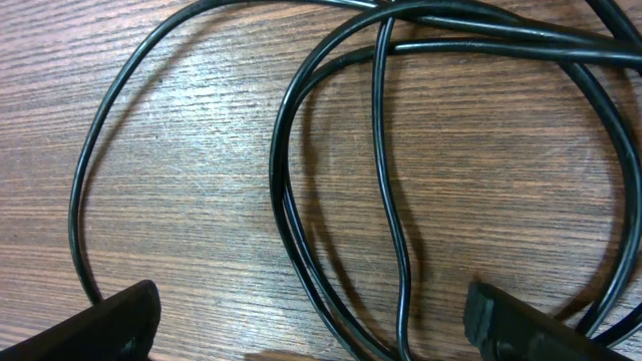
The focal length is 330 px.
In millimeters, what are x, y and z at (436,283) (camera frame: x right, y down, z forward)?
(37, 32, 100)

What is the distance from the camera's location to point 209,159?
0.12 m

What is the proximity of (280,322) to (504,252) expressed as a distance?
8.0 cm

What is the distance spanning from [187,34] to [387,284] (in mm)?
109

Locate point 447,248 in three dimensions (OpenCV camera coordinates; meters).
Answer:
(0.039, 0.021, 0.097)

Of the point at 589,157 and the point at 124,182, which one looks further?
the point at 124,182

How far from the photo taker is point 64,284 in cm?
15.5

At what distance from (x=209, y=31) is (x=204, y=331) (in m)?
0.12

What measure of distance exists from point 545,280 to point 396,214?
0.146 ft

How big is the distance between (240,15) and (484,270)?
110 millimetres

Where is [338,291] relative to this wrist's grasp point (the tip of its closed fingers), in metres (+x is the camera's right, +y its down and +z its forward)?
(0.007, 0.003, 0.016)

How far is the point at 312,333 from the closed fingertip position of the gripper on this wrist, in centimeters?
3.0

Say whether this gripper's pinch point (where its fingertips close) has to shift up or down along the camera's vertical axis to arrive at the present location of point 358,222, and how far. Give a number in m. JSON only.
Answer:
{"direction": "up", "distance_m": 0.021}

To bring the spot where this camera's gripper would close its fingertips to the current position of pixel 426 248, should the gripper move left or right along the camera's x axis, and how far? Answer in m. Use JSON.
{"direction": "right", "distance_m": 0.034}

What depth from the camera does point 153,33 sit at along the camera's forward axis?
11.4 cm

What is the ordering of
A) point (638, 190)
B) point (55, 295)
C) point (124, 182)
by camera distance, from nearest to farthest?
point (638, 190) → point (124, 182) → point (55, 295)

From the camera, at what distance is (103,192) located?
13.8 cm

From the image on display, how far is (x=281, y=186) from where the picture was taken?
4.12 inches

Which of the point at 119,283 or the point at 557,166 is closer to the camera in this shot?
the point at 557,166

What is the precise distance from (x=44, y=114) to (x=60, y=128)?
0.035ft

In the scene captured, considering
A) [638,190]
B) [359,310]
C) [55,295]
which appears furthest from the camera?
[55,295]

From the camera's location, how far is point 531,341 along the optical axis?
0.231ft

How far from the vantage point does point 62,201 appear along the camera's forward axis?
0.15m

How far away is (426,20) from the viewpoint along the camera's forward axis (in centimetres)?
8.8

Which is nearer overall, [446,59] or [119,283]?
[446,59]

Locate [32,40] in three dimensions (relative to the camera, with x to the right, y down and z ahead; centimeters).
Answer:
(-12.1, -5.9, 13.7)

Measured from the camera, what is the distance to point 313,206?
109 mm
